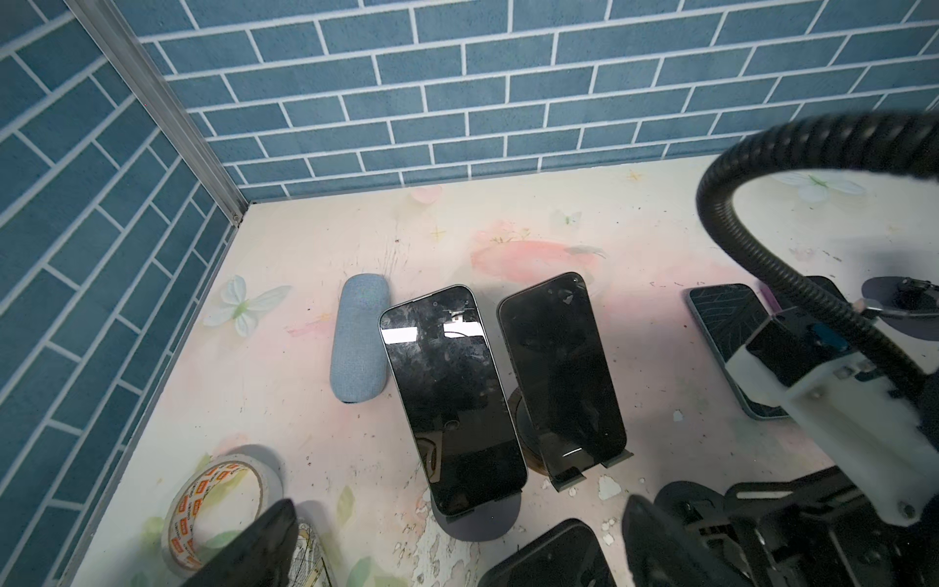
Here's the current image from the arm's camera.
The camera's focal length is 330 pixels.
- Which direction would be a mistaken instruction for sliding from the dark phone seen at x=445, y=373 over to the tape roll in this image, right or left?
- Right.
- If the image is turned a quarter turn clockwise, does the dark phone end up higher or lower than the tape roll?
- Lower.
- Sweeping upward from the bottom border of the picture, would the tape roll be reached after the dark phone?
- No.
